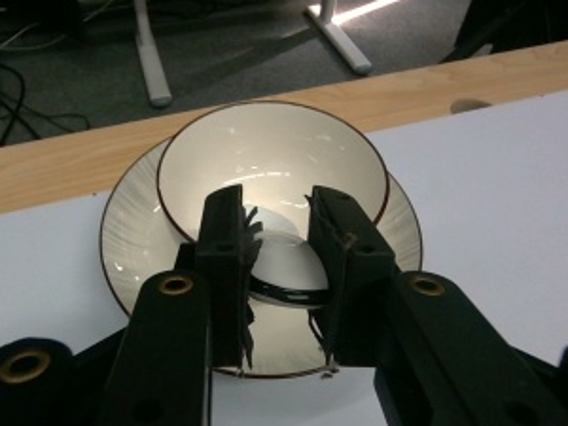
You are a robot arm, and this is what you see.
(1) From the viewpoint of this shot, is pixel (515, 303) under 490 millimetres away? (yes/no)
Solution: yes
(2) Work out how far pixel (258, 171) is from pixel (515, 303). (Unit: mm) A rough figure will do.
Solution: about 171 millimetres
(3) Compute the depth of pixel (114, 33) in camera coordinates. (Unit: mm) A rough figure will do.
Solution: about 1635 millimetres
(4) Is pixel (258, 171) nearer the camera than pixel (540, 27), or is it the reverse?
Solution: pixel (258, 171)
